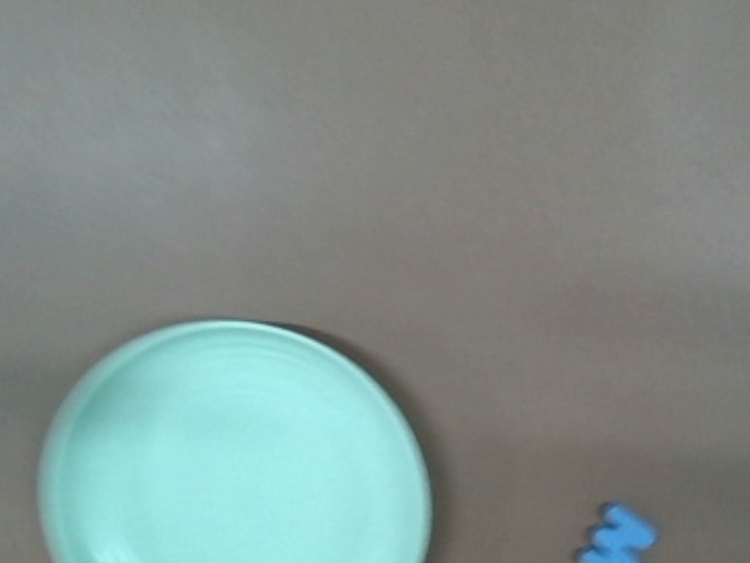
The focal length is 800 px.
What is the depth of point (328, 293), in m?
0.417
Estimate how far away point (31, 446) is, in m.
0.432
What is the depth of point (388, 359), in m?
0.425
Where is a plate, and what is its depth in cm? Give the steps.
Pixel: (237, 493)
Endpoints: (40, 502), (429, 502)
Size in the image = 429 - 40 = 389 px
Real size: about 20.1 cm
Distance from the camera = focal length * real size / size in the image = 800 * 20.1 / 389 = 41.3 cm
